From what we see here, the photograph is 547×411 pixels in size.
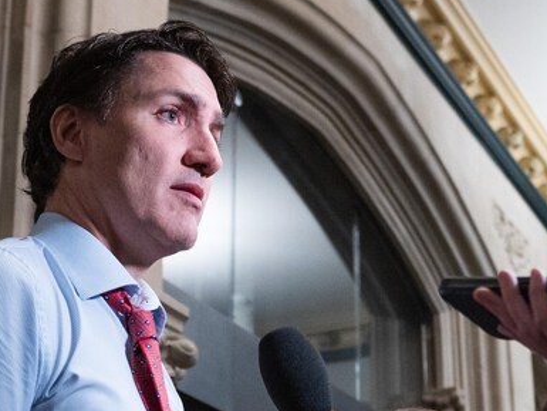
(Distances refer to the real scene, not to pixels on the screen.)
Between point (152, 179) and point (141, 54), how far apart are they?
0.25 m

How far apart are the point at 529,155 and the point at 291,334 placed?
6366 millimetres

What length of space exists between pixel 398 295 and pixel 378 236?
358mm

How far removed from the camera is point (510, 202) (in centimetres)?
713

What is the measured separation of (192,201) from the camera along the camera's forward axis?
174 centimetres

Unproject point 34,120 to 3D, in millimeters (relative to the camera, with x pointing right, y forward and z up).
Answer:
(-366, 1918, 129)

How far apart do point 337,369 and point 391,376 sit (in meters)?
0.71

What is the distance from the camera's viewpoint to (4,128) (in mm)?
2964

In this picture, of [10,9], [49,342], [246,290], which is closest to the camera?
[49,342]

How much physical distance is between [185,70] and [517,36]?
198 inches

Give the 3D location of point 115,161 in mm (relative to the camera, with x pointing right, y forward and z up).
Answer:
(-217, 1712, 60)

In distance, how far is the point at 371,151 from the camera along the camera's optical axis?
5795 mm

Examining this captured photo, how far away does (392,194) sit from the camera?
603 cm

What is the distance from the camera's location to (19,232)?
280 centimetres

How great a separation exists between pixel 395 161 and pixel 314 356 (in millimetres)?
4541

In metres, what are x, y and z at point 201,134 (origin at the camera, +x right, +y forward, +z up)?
(-0.11, 1.81, 0.10)

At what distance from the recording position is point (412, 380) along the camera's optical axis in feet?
20.2

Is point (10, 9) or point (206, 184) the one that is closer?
point (206, 184)

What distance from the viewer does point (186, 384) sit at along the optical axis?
3.72 m

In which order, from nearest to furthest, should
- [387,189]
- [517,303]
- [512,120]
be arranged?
1. [517,303]
2. [387,189]
3. [512,120]

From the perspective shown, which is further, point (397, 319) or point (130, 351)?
point (397, 319)

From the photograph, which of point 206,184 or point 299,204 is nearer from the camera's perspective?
point 206,184

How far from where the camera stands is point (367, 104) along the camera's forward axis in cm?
553
